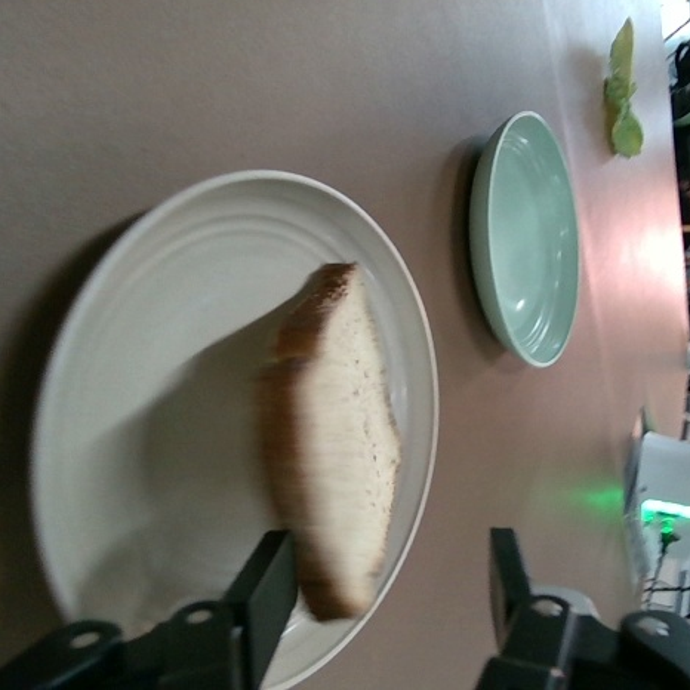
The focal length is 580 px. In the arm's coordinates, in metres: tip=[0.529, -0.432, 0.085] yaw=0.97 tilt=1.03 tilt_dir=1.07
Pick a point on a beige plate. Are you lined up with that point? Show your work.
Beige plate: at (145, 307)
Where the gripper would land if it went straight down: (367, 551)
Error right in the image ≈ -0.021 m
Error up in the image ≈ 0.074 m
Image right, in the arm's axes = (cos(yaw), sin(yaw)) = (cos(0.97), sin(0.97)) = (0.565, 0.825)
Image up, in the arm's axes = (-sin(yaw), cos(yaw)) = (-0.825, 0.565)
Move = error right × image right + error up × image up = -0.021 × (0.565, 0.825) + 0.074 × (-0.825, 0.565) = (-0.073, 0.024) m
Target = tip + move = (0.529, -0.432) + (-0.073, 0.024) = (0.456, -0.408) m
Distance to move = √((-0.073)² + 0.024²) = 0.077 m
Lined up (within 0.02 m)? 0.077 ≥ 0.02, so no
